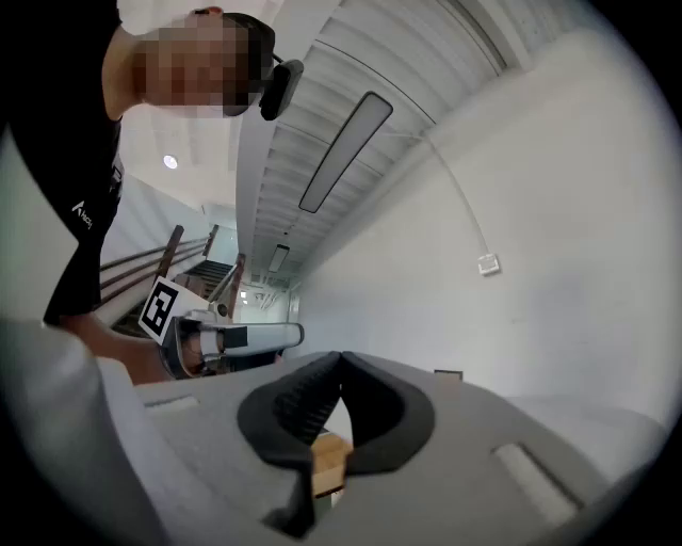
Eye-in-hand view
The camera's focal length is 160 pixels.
Q1. Estimate the camera's range to the spot at pixel (399, 226).
A: 124 centimetres
B: 67 centimetres
A1. A

Q2. Where along the depth axis is the spot at pixel (442, 367), counting from the camera?
A: 69 centimetres
B: 32 centimetres
A2. A

Q3. I need the actual distance from the spot at pixel (208, 169) to the spot at pixel (460, 339), not the on-screen one.
A: 789 centimetres
B: 216 centimetres
C: 413 centimetres
A3. C

Q4. Is the spot at pixel (405, 173) nearer than 260 centimetres to the camera or not?
A: No
B: Yes
A4. B

Q5. Estimate the extra distance from the camera to the spot at pixel (213, 155) compared with the spot at pixel (411, 339).
A: 104 centimetres
B: 56 centimetres
A5. A

Q6. Verify: the spot at pixel (460, 339) has smaller depth from the camera than the spot at pixel (208, 169).
A: Yes
B: No
A6. A

Q7. Could you tell me how far apart the spot at pixel (399, 226) and the spot at pixel (442, 367) really are?
A: 166 centimetres
B: 103 centimetres
C: 64 centimetres
D: 40 centimetres
A7. B

Q8. In the actual world, the spot at pixel (411, 339) is how far from the spot at pixel (213, 155)?
A: 771 centimetres
B: 373 centimetres
A8. B

